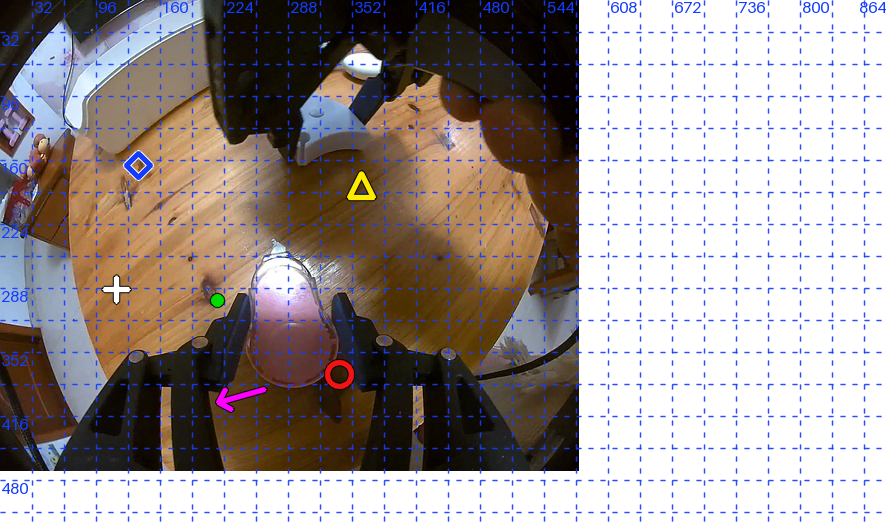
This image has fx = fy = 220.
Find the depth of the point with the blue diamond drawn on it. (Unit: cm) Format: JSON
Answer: {"result_cm": 18}
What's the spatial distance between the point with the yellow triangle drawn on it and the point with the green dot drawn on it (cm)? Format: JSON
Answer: {"result_cm": 13}
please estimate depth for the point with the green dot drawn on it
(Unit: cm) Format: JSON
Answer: {"result_cm": 14}
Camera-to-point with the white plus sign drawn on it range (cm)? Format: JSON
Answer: {"result_cm": 14}
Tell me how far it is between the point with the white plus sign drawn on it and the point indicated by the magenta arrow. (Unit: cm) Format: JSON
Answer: {"result_cm": 12}
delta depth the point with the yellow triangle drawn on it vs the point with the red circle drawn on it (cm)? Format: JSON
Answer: {"result_cm": 3}
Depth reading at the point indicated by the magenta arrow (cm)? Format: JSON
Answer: {"result_cm": 12}
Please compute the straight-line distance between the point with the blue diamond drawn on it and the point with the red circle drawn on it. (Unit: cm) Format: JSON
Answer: {"result_cm": 25}
